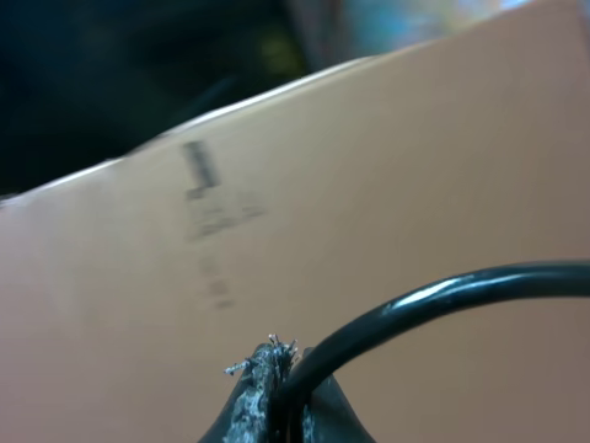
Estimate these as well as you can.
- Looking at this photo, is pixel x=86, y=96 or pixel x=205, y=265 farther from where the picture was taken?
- Between pixel x=86, y=96 and pixel x=205, y=265, the object deeper in the scene is pixel x=86, y=96.
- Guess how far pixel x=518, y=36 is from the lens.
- The distance between the camera and pixel x=518, y=36 comes out to 486 mm.
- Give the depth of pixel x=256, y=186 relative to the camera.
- Relative to the camera, pixel x=256, y=186 sits at a depth of 497 mm.
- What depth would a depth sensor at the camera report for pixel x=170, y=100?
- The distance from the camera to pixel x=170, y=100 is 862 mm.
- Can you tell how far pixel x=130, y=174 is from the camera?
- By my estimate, pixel x=130, y=174 is 501 mm from the camera.
